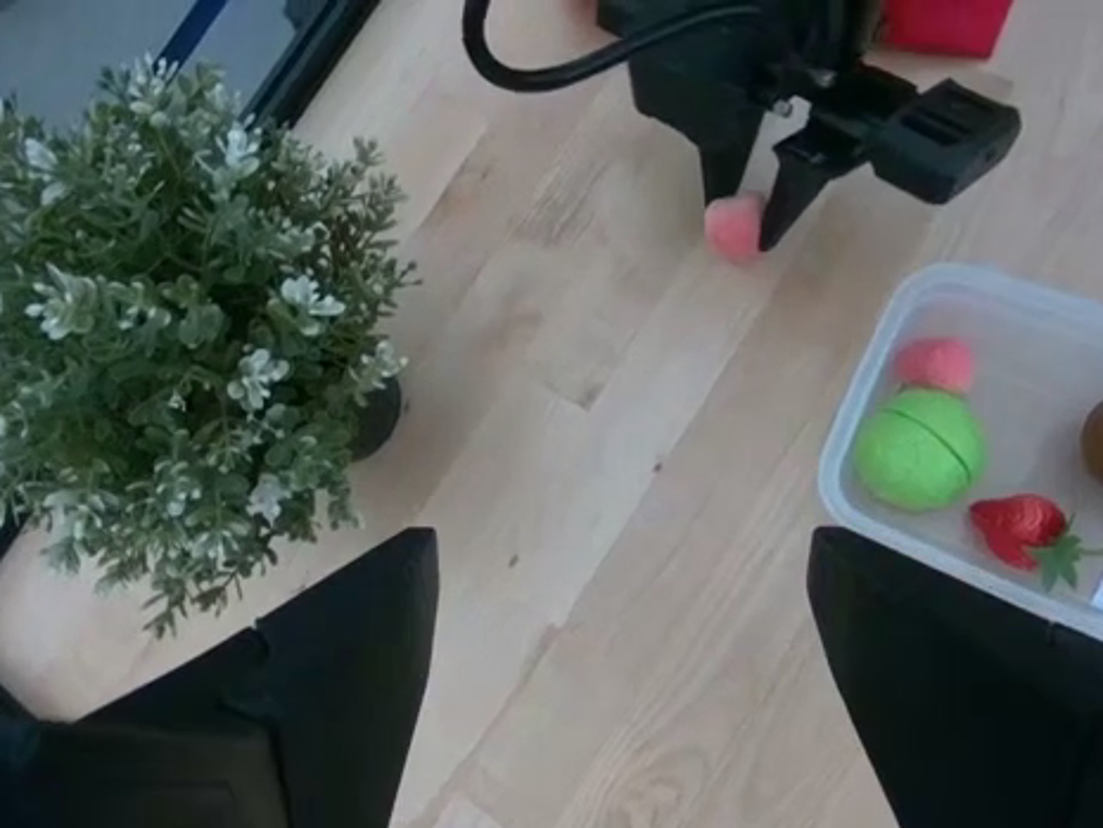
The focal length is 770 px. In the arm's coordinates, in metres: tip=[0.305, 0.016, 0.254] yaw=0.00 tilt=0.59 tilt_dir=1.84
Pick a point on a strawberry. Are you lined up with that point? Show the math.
Strawberry: pixel (1018, 527)
Where the gripper would land: (682, 595)
Error right in the image ≈ 0.139 m
Error up in the image ≈ 0.026 m
Image right, in the arm's axes = (cos(yaw), sin(yaw)) = (cos(0.00), sin(0.00)) = (1.000, 0.000)
Image up, in the arm's axes = (-sin(yaw), cos(yaw)) = (0.000, 1.000)
Move = error right * image right + error up * image up = 0.139 * (1.000, 0.000) + 0.026 * (0.000, 1.000) = (0.139, 0.026) m
Goal = tip + move = (0.305, 0.016) + (0.139, 0.026) = (0.444, 0.042) m
Distance to move = sqrt(0.139^2 + 0.026^2) = 0.141 m
Lined up (within 0.02 m)? 0.141 >= 0.02, so no
